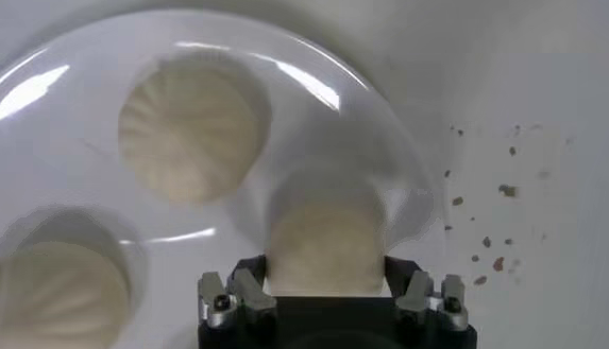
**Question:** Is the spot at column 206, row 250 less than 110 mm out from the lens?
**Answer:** No.

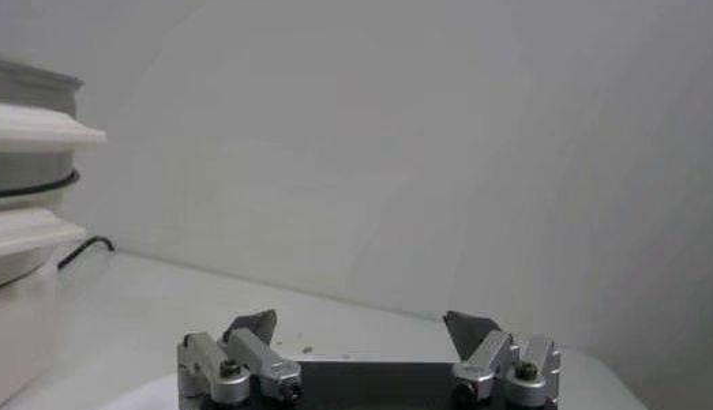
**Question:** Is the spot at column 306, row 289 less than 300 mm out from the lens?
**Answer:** No.

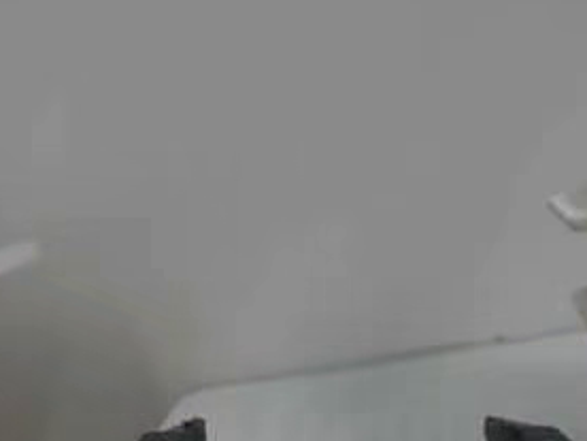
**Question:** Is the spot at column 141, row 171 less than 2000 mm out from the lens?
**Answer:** Yes.

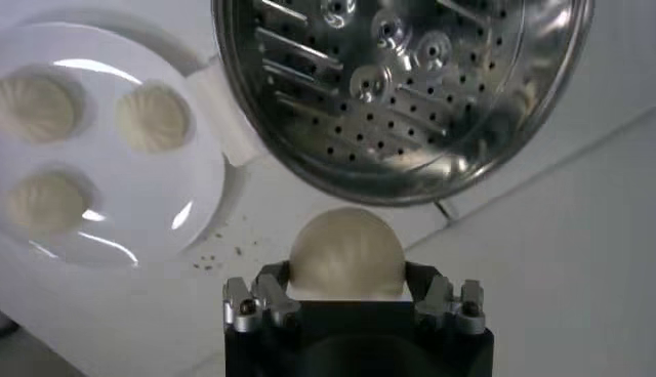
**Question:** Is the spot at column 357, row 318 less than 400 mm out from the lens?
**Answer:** Yes.

